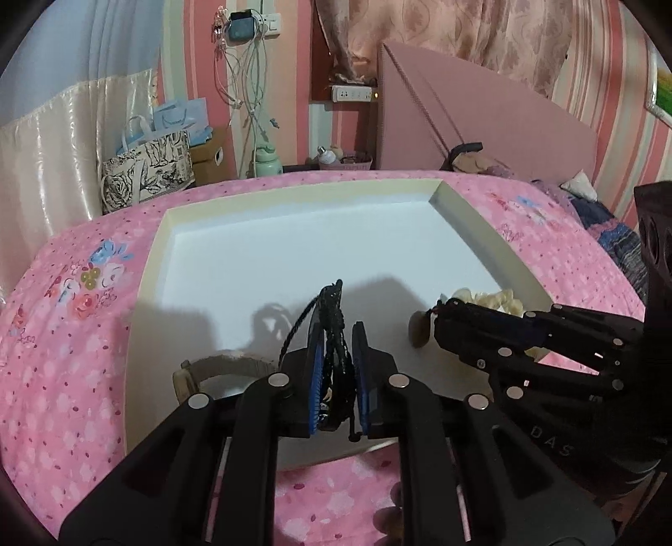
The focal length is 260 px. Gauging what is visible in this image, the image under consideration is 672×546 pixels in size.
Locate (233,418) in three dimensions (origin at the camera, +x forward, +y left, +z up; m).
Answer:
(0.066, 0.032, -0.046)

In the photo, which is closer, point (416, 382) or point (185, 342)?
point (416, 382)

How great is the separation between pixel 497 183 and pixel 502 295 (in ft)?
1.085

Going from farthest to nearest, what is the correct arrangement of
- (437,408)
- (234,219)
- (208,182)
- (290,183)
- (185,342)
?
(208,182) → (290,183) → (234,219) → (185,342) → (437,408)

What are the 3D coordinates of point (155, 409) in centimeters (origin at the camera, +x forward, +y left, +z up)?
(12.3, 12.1, -9.5)

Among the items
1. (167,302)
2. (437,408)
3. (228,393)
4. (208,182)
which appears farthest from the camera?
(208,182)

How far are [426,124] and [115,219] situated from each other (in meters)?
0.975

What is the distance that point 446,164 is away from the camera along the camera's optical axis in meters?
0.923

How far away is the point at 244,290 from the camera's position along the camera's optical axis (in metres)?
0.204

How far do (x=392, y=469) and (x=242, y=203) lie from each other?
10.48 inches

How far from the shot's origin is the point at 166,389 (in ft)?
0.449

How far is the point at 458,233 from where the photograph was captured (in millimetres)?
276

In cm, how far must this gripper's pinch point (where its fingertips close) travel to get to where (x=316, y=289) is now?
8.2

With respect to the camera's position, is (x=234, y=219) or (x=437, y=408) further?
(x=234, y=219)

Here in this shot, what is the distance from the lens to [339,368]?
10.1 cm

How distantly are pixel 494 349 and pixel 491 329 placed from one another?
1.7 cm

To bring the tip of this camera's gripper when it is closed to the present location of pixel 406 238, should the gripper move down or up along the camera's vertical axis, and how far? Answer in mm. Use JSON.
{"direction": "up", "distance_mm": 65}

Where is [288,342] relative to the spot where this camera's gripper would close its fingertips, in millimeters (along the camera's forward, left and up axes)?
(37, 32, -15)

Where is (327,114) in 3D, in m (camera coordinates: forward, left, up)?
(0.854, 0.030, 0.576)

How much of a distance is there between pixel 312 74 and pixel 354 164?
38.8 cm

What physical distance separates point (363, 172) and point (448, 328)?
27.7 cm

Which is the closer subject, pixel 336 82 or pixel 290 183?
pixel 290 183

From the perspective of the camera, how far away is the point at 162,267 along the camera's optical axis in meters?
0.199

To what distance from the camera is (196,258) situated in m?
0.226

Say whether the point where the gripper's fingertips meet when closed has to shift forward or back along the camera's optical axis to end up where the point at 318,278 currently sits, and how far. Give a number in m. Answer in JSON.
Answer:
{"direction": "forward", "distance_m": 0.087}

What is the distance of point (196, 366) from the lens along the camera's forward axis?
126mm

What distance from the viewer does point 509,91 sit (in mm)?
794
